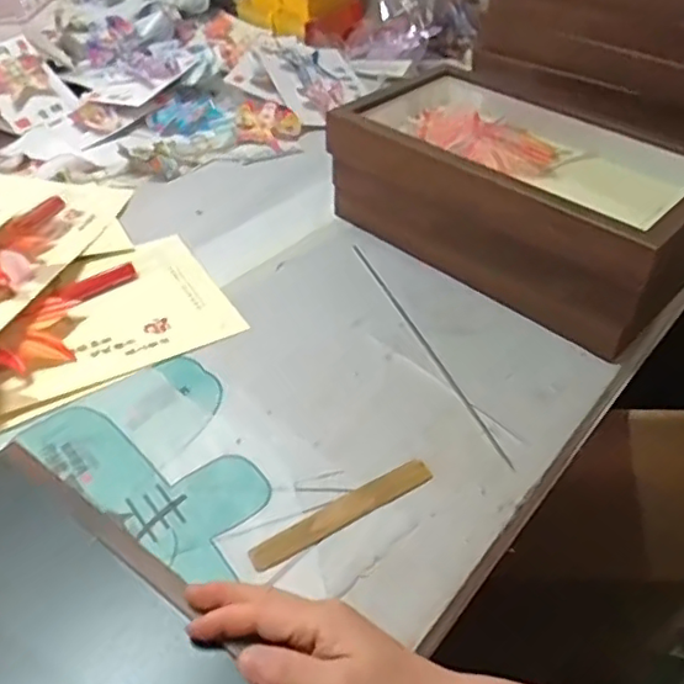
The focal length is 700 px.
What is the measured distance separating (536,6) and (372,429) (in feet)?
2.264

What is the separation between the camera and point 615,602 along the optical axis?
1104mm

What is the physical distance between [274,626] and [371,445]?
0.636 feet

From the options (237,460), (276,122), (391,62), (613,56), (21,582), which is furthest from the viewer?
(391,62)

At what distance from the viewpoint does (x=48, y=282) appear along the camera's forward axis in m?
0.649

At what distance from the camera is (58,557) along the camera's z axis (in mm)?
428

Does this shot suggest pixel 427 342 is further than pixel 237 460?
Yes

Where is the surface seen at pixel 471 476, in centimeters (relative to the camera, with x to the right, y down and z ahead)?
(9.9, 10.2, 53.0)

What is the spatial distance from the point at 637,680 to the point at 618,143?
889 millimetres

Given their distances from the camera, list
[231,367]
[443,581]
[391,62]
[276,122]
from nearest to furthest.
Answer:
[443,581] → [231,367] → [276,122] → [391,62]

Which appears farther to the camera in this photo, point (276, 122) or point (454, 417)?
point (276, 122)

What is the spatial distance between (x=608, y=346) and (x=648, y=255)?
10.9 cm

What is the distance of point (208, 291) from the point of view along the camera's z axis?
690 millimetres

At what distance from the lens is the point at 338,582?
0.460 m

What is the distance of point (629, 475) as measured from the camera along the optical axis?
67.1cm

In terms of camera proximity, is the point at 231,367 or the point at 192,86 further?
the point at 192,86

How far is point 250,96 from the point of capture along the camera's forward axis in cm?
102.6

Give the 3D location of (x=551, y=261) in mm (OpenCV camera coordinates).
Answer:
(183, -70, 604)

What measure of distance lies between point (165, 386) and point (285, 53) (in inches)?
27.09

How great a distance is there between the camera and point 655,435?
0.633 m

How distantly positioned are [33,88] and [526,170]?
72.4 centimetres

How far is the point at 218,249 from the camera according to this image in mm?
763

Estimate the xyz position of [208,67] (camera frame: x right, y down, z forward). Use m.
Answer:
(-0.195, -0.404, 1.021)
